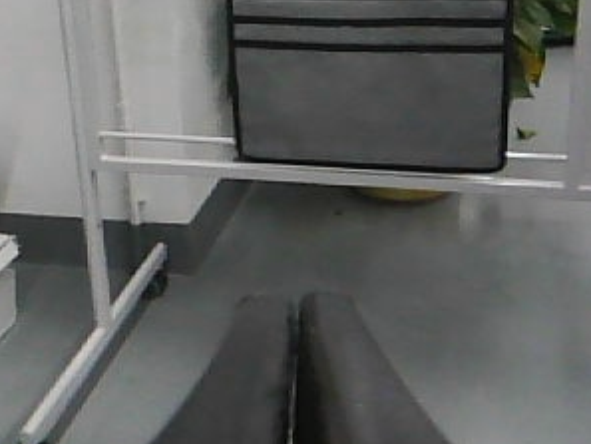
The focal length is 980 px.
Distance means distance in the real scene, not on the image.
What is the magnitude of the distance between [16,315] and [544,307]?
3.326 ft

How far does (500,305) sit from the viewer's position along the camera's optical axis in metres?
1.913

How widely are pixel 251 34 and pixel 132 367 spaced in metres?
0.689

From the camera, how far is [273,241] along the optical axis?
7.135ft

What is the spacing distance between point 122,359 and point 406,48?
0.807 metres

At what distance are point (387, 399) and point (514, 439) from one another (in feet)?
5.072

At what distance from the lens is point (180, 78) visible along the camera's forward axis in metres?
1.860

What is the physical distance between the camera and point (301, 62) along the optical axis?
1.398 meters

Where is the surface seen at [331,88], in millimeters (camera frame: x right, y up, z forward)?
(51, 191, 1406)

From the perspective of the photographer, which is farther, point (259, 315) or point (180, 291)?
point (180, 291)

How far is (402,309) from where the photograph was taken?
75.28 inches

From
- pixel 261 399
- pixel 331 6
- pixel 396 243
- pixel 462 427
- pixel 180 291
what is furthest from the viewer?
pixel 396 243

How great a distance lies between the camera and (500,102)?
4.440 ft

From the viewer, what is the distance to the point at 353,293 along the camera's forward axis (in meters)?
1.970

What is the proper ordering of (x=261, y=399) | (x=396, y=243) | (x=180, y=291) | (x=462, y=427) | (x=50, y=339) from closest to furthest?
(x=261, y=399), (x=462, y=427), (x=50, y=339), (x=180, y=291), (x=396, y=243)

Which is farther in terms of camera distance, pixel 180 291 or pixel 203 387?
pixel 180 291

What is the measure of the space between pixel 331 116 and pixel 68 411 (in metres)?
0.656

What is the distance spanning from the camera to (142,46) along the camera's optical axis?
1841 mm

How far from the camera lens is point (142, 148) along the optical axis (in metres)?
1.889

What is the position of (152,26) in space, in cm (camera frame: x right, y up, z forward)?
(-27.0, 36.4, 181.9)

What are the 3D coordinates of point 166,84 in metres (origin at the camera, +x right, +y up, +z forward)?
(-0.248, 0.261, 1.865)

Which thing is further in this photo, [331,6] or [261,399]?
[331,6]

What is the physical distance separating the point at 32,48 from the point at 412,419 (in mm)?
1916
